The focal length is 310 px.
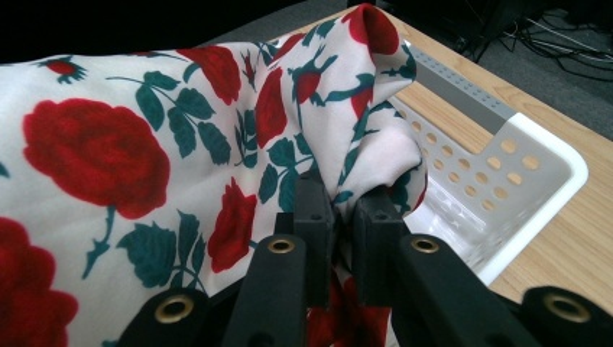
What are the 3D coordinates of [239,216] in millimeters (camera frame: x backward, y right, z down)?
(-114, -24, 15)

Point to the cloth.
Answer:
(145, 145)

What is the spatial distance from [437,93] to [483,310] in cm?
17.6

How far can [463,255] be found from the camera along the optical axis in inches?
7.94

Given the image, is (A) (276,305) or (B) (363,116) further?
(B) (363,116)

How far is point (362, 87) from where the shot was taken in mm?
86

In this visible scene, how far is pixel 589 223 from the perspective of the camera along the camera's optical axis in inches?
8.61

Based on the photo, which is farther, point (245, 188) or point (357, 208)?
point (245, 188)

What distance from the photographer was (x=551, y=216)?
13.7 centimetres

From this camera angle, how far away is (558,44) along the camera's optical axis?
144.9 centimetres

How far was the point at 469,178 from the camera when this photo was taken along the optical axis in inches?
8.22

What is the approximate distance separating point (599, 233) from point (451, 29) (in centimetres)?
143.0

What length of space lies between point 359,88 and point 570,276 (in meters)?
0.209

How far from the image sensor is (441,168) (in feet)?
0.735

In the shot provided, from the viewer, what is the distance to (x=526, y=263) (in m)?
0.202

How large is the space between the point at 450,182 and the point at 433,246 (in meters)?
0.173

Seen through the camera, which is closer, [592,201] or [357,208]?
[357,208]

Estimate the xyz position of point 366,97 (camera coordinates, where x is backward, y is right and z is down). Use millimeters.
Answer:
(-86, 17, -21)
